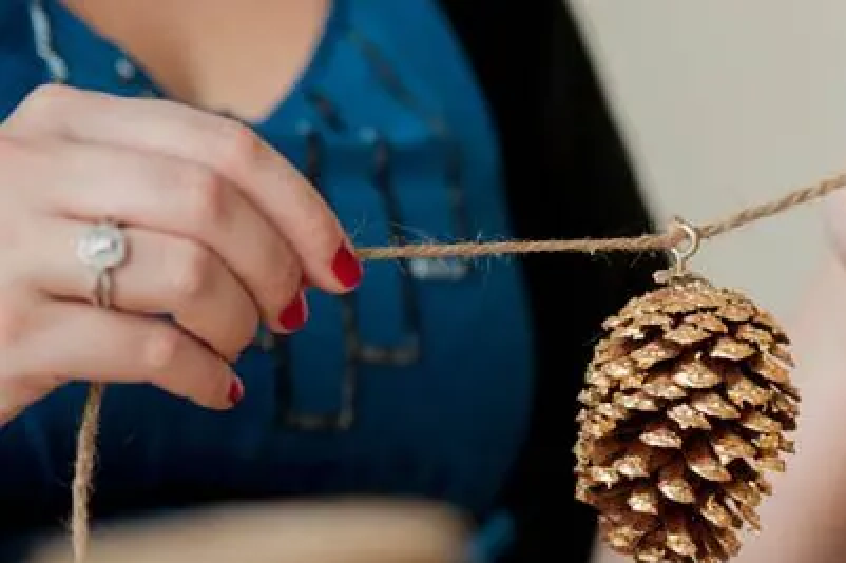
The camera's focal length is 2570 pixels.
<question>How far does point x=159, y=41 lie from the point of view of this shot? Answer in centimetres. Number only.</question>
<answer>93.6</answer>
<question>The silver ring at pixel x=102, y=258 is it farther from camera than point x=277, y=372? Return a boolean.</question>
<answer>False</answer>
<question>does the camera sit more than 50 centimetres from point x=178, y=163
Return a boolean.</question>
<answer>True</answer>
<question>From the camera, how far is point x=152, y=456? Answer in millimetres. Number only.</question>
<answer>914</answer>
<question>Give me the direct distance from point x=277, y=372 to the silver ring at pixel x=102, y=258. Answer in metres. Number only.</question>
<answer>0.289</answer>
